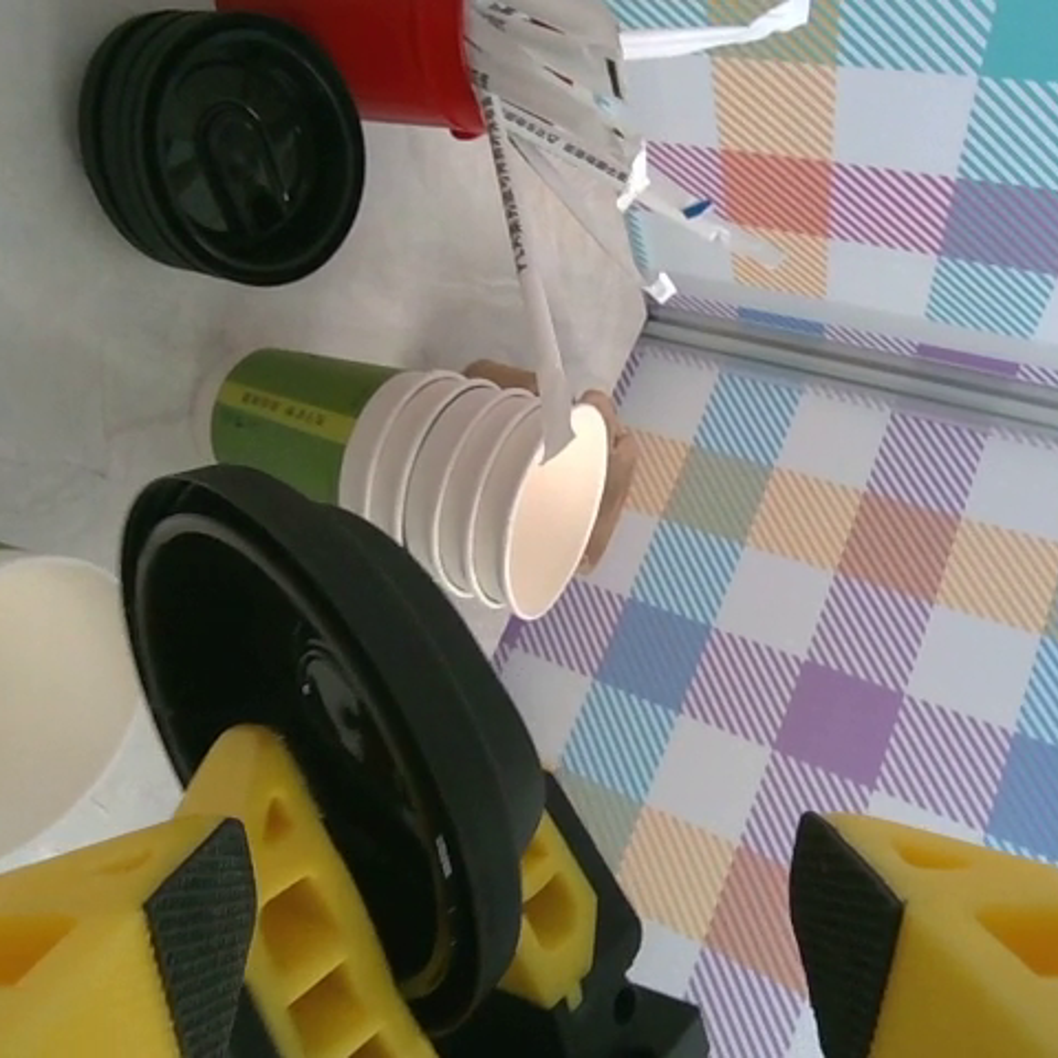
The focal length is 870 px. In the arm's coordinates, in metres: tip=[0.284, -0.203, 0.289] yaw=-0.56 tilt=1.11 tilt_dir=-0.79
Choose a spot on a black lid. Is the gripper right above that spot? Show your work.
Black lid: pixel (270, 627)
Spot straight below the gripper: (441, 823)
Offset right in the picture ≈ 0.021 m (measured in the arm's xy plane; from this camera angle, the point appears left of the landing spot)
Offset up in the picture ≈ -0.005 m (measured in the arm's xy plane; from this camera angle, the point appears above the landing spot)
Picture right, in the arm's axes = (cos(yaw), sin(yaw)) = (cos(-0.56), sin(-0.56)) = (0.847, -0.531)
Picture up, in the arm's axes = (-sin(yaw), cos(yaw)) = (0.531, 0.847)
Move = offset right × picture right + offset up × picture up = 0.021 × (0.847, -0.531) + (-0.005) × (0.531, 0.847) = (0.015, -0.015) m
New position = tip + move = (0.284, -0.203) + (0.015, -0.015) = (0.299, -0.218) m
Distance to move = √(0.015² + (-0.015)²) = 0.021 m
Lined up (within 0.02 m)? 0.021 ≥ 0.02, so no
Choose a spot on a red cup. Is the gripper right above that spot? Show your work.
Red cup: pixel (397, 49)
Spot straight below the gripper: (441, 823)
Offset right in the picture ≈ 0.248 m (measured in the arm's xy plane; from this camera angle, the point appears left of the landing spot)
Offset up in the picture ≈ 0.033 m
Picture right, in the arm's axes = (cos(yaw), sin(yaw)) = (cos(-0.56), sin(-0.56)) = (0.847, -0.531)
Picture up, in the arm's axes = (-sin(yaw), cos(yaw)) = (0.531, 0.847)
Move = offset right × picture right + offset up × picture up = 0.248 × (0.847, -0.531) + 0.033 × (0.531, 0.847) = (0.228, -0.104) m
New position = tip + move = (0.284, -0.203) + (0.228, -0.104) = (0.512, -0.307) m
Distance to move = √(0.228² + (-0.104)²) = 0.251 m
Lined up (within 0.02 m)? 0.251 ≥ 0.02, so no
